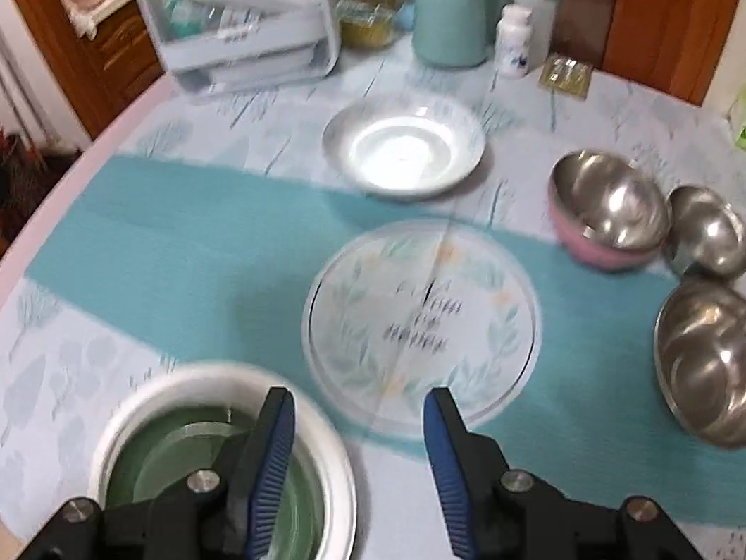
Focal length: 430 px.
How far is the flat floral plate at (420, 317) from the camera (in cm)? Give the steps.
Real span ≈ 20.7 cm
Edge pixels: (305, 358), (537, 297)
Span in the image = sqrt((537 - 305)^2 + (358 - 297)^2) = 240 px
Distance = focal length * real span / span in the image = 430 * 20.7 / 240 = 37.1 cm
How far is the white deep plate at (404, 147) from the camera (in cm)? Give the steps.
Real span ≈ 17.9 cm
Edge pixels: (322, 145), (487, 145)
Span in the image = 487 - 322 = 165 px
Distance = focal length * real span / span in the image = 430 * 17.9 / 165 = 46.6 cm
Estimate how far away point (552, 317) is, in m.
0.345
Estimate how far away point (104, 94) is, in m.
1.171
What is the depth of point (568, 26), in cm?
55.1
